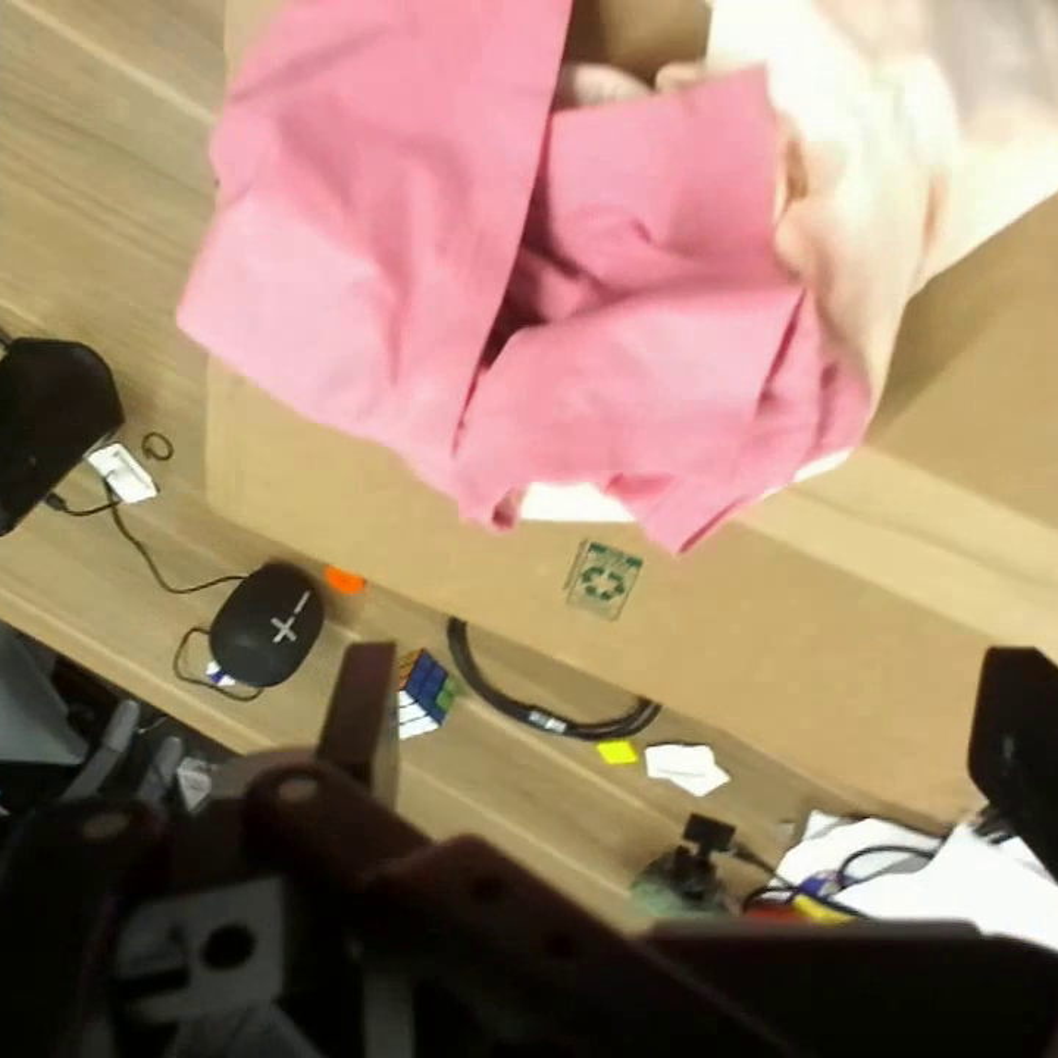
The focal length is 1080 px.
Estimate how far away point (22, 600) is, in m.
1.279
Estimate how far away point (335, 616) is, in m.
1.105
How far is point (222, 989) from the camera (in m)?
0.113
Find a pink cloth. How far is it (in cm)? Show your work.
Pixel: (445, 218)
Edges: (219, 201), (817, 319)
Apparent size = √((817 - 219)² + (319 - 201)²) = 610 px
Physical size ≈ 21.0 cm
Depth = focal length × physical size / apparent size = 1080 × 21.0 / 610 = 37.2 cm
